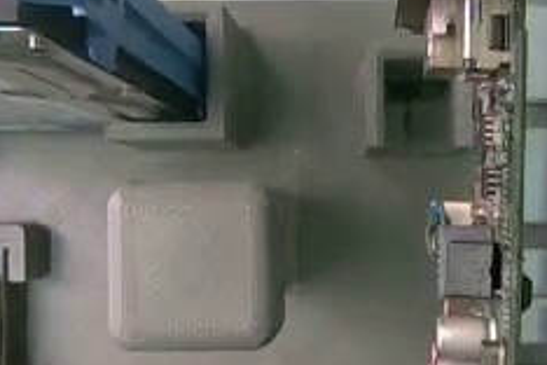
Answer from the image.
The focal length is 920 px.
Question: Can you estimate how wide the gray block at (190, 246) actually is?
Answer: Approximately 3.0cm

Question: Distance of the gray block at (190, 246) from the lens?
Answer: Approximately 15.6cm

